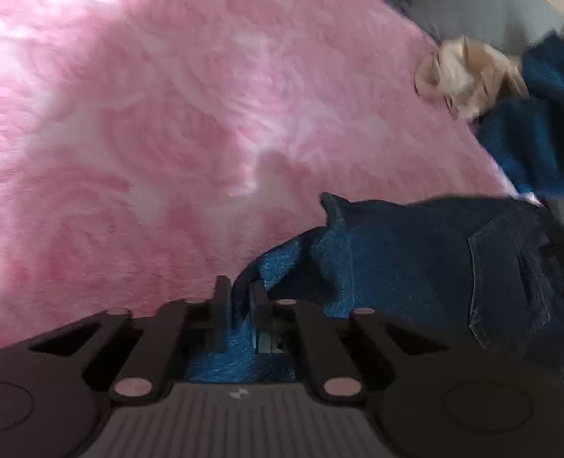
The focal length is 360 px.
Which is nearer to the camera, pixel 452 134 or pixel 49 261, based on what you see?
pixel 49 261

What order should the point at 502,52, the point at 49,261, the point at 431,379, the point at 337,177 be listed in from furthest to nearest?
1. the point at 502,52
2. the point at 337,177
3. the point at 49,261
4. the point at 431,379

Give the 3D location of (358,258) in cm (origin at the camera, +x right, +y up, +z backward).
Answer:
(4.2, -1.6, -19.2)

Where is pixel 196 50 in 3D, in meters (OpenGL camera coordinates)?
(-0.077, 0.168, -0.299)

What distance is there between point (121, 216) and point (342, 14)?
0.416 metres

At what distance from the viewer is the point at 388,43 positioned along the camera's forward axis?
46.6cm

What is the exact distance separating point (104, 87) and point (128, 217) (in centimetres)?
11.6

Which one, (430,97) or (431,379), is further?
(430,97)

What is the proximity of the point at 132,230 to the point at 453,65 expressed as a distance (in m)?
0.534

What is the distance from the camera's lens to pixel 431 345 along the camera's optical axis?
0.082 m

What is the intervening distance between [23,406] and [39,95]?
0.825 ft

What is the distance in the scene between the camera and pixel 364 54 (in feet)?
1.386

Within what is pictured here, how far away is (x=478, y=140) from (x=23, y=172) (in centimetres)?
57.7

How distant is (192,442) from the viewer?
0.049 metres

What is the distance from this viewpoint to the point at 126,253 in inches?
7.93

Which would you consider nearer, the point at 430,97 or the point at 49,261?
the point at 49,261

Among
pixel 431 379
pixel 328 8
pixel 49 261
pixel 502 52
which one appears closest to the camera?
pixel 431 379

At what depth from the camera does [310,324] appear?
0.092 meters

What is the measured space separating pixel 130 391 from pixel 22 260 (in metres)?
0.166

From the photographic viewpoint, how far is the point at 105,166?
21.9 cm

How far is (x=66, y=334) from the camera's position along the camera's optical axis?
7.5 cm

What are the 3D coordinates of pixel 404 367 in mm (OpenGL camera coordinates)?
(27, -30, -70)

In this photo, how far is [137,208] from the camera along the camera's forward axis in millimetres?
218
